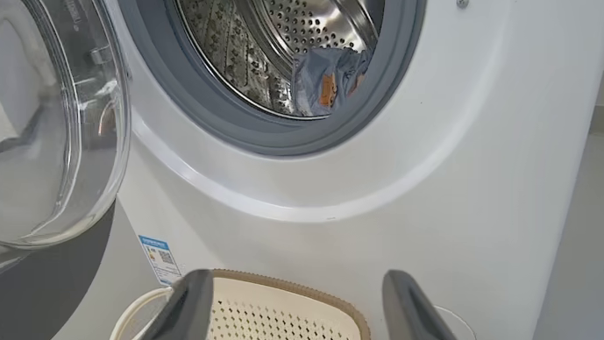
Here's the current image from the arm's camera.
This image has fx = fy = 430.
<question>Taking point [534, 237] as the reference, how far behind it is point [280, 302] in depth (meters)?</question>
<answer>0.156 m</answer>
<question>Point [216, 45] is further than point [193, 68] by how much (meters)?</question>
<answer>0.151 m</answer>
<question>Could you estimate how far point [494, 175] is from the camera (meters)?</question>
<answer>0.353 m</answer>
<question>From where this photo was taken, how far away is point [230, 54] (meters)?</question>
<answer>0.682 m</answer>
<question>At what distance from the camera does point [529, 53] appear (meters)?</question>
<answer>0.303 m</answer>
